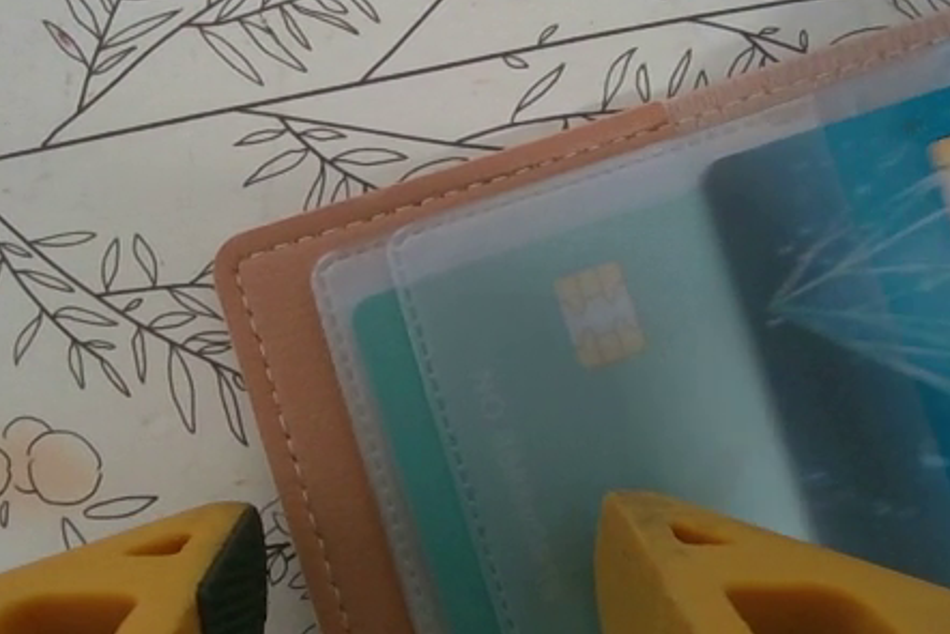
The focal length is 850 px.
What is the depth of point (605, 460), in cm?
9.4
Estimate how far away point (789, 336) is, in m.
0.094
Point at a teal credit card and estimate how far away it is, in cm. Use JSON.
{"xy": [589, 370], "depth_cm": 9.5}
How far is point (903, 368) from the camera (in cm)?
9.3
